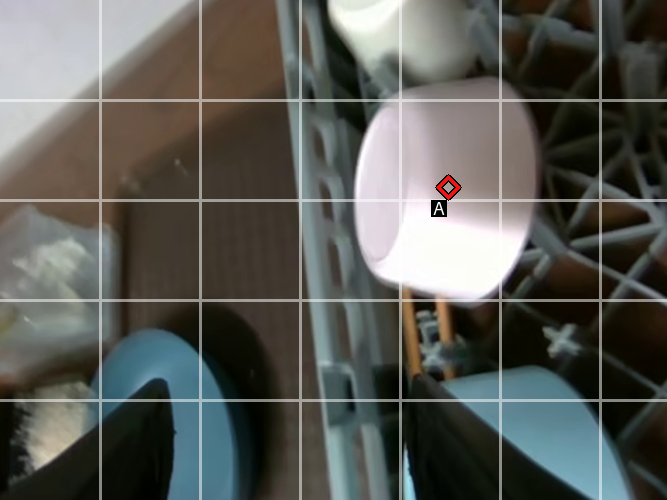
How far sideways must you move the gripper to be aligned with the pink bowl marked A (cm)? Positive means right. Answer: +7.0
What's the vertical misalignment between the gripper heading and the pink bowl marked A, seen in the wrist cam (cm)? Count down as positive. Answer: -1.4
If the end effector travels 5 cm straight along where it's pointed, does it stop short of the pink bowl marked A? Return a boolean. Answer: true
